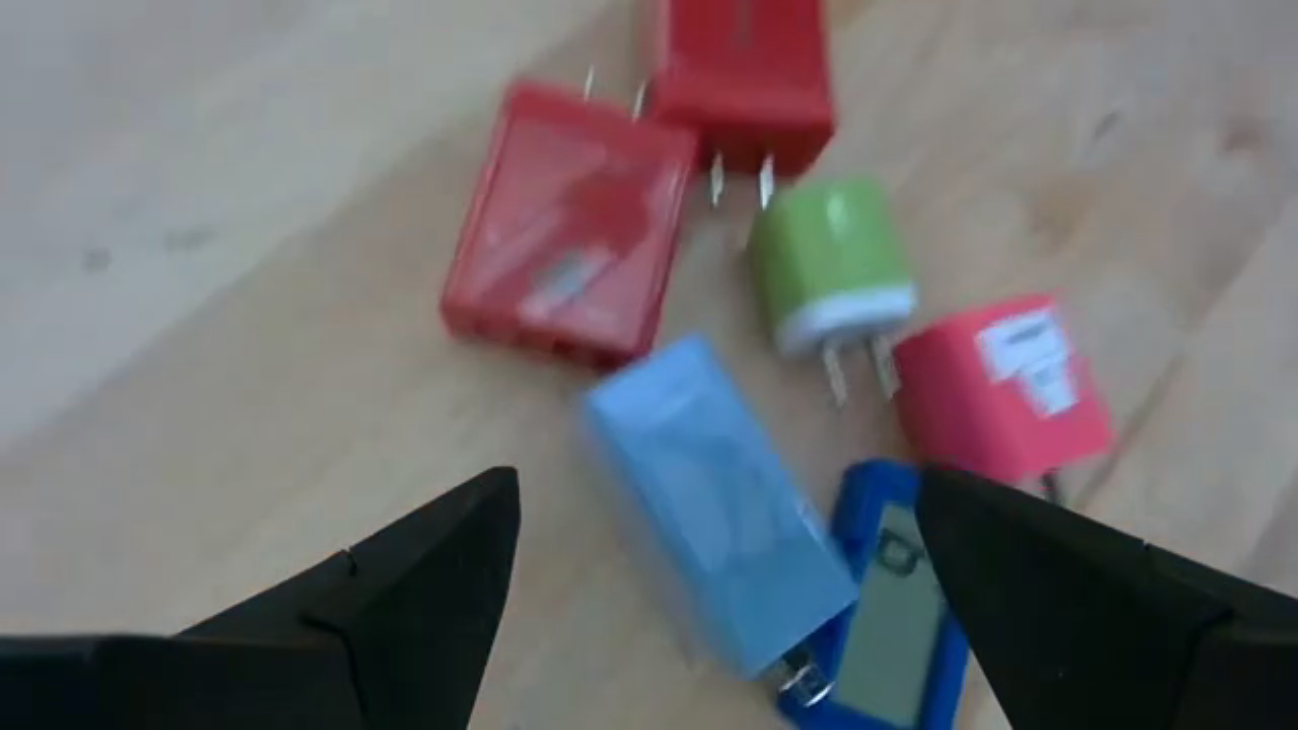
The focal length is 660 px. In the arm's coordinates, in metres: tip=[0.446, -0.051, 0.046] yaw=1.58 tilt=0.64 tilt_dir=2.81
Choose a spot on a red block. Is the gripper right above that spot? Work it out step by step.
Red block: at (556, 282)
Going straight down, the gripper lands at: (708, 487)
Error right in the image ≈ -0.026 m
Error up in the image ≈ 0.043 m
Image right, in the arm's axes = (cos(yaw), sin(yaw)) = (cos(1.58), sin(1.58)) = (-0.009, 1.000)
Image up, in the arm's axes = (-sin(yaw), cos(yaw)) = (-1.000, -0.009)
Move = error right * image right + error up * image up = -0.026 * (-0.009, 1.000) + 0.043 * (-1.000, -0.009) = (-0.043, -0.026) m
New position = tip + move = (0.446, -0.051) + (-0.043, -0.026) = (0.403, -0.077) m
Length of the move = sqrt((-0.043)^2 + (-0.026)^2) = 0.050 m
Lined up (within 0.02 m)? 0.050 >= 0.02, so no
